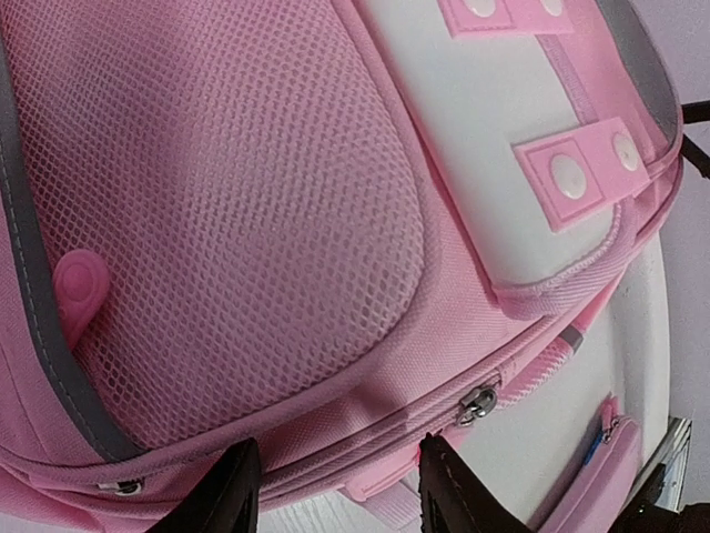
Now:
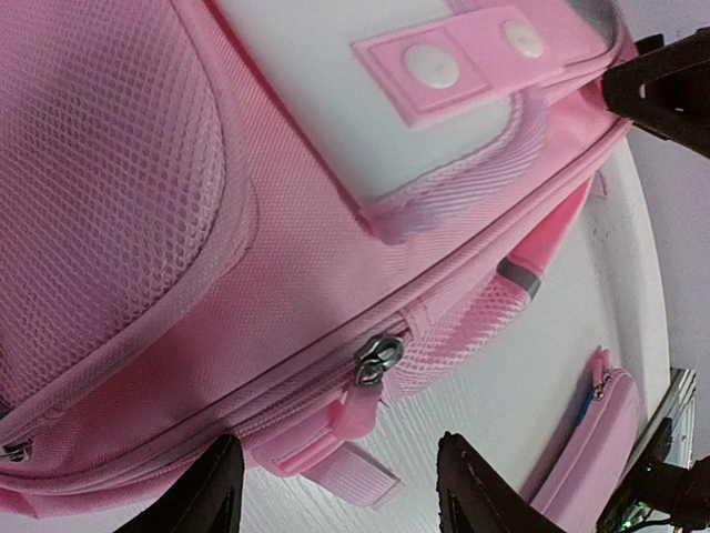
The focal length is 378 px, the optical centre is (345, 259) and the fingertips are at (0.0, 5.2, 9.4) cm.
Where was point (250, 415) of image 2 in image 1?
[372, 451]
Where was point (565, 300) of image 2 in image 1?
[588, 350]
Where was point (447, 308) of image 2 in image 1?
[525, 363]
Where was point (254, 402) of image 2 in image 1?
[375, 441]
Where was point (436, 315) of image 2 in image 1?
[518, 370]
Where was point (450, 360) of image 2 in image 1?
[507, 403]
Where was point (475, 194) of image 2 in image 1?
[586, 290]
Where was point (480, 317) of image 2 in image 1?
[535, 367]
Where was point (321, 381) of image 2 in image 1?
[430, 423]
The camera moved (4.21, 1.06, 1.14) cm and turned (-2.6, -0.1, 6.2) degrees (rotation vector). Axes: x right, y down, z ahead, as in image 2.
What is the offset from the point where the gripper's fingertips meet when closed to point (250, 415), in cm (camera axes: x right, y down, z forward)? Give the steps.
In image 1: (372, 451)
Lens distortion: too large to triangulate
Depth by eye ~ 9.3 cm
Right of the camera ~ -2.6 cm
Down from the camera ~ 4.2 cm
Offset = (right, down, depth) - fingertips = (-2.6, 4.2, 9.3) - (0.0, 5.2, 9.4) = (-2.6, -1.0, -0.1) cm
Between the fingers? maybe
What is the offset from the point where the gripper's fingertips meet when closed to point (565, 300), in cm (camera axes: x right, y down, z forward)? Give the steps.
In image 1: (588, 350)
Lens distortion: too large to triangulate
Depth by eye ~ 28.6 cm
Right of the camera ~ 18.9 cm
Down from the camera ~ 3.5 cm
Offset = (right, down, depth) - fingertips = (18.9, 3.5, 28.6) - (0.0, 5.2, 9.4) = (18.9, -1.7, 19.2) cm
Between the fingers? no
